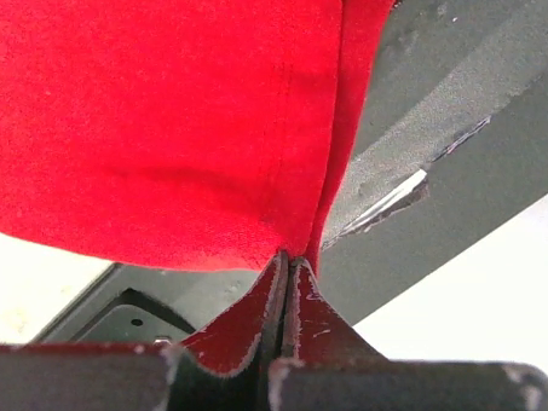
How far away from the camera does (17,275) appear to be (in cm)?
24.9

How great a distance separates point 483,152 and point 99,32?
160 mm

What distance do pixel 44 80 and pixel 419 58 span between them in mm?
142

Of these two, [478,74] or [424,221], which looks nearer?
[478,74]

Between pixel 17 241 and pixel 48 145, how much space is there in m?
0.064

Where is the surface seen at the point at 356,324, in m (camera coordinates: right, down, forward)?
(0.047, 0.068, 0.267)

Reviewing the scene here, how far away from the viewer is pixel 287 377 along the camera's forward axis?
3.2cm

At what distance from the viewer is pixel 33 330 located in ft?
0.901

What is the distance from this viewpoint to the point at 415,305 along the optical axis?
0.850 feet

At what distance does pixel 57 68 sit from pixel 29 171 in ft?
0.155

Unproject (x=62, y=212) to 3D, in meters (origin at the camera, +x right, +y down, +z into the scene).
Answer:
(-0.091, 0.003, 0.210)

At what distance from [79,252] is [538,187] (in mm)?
214

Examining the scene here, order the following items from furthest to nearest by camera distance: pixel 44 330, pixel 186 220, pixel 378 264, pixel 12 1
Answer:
pixel 44 330
pixel 378 264
pixel 186 220
pixel 12 1

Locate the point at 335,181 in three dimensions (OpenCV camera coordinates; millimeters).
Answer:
(26, -10, 197)

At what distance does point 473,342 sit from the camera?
0.279 metres

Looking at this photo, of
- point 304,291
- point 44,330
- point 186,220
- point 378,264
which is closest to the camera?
point 304,291

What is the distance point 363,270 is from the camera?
0.242 metres

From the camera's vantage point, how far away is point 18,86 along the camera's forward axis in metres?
0.187

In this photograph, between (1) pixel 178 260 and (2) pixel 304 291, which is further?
(1) pixel 178 260

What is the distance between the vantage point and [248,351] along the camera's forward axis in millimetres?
76

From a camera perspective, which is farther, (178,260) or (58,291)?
(58,291)

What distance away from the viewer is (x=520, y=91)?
0.184 m

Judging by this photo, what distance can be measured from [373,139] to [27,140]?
0.463 feet
